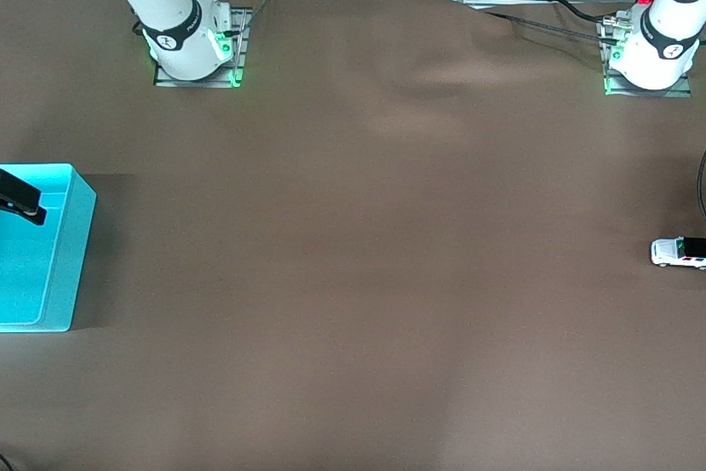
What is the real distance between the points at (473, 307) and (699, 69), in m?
0.774
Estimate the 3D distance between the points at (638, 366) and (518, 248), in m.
0.321
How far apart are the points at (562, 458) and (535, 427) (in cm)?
7.0
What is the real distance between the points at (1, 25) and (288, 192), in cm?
82.8
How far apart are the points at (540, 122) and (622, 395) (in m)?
0.601
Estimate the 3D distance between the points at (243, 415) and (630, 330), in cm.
74.6
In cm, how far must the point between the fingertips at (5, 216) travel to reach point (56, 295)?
39.3
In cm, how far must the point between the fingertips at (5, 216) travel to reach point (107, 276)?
42.6
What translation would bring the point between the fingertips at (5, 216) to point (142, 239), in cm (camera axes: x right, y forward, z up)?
-4.3, 43.6, 0.2
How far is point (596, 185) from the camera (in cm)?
116.8
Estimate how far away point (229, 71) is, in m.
1.269
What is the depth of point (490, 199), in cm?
116.1
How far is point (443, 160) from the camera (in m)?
1.187
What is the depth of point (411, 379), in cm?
104.2
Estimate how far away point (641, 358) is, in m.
1.052
